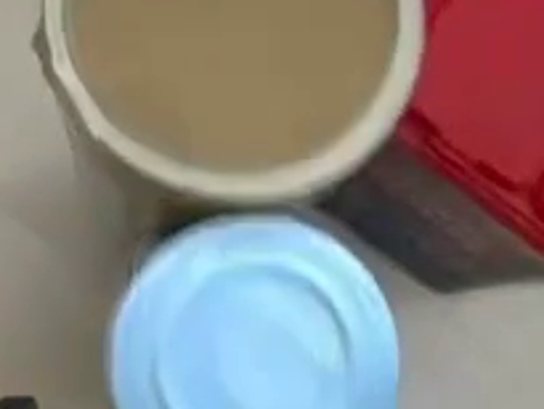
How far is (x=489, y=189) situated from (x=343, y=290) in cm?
5.4

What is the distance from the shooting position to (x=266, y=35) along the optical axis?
137 millimetres

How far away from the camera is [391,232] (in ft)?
0.74

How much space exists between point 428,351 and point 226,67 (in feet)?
0.45

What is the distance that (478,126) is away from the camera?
0.17 m

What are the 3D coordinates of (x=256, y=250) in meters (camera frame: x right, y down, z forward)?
(-0.003, 0.007, 0.129)

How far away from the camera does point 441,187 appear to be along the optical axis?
0.18 meters

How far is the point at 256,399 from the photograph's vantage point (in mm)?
125

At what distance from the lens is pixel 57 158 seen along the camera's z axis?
0.24 m

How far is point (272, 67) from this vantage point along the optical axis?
0.447ft

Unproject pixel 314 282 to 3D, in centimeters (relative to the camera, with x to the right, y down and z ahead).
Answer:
(0.6, 1.2, 12.9)

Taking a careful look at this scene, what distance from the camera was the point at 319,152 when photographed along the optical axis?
134 mm

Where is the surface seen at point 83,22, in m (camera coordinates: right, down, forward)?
(-0.028, -0.027, 0.130)

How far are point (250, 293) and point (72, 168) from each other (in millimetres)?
122

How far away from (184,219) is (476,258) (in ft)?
0.29

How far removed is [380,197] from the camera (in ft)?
0.69

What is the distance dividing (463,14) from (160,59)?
2.72 inches
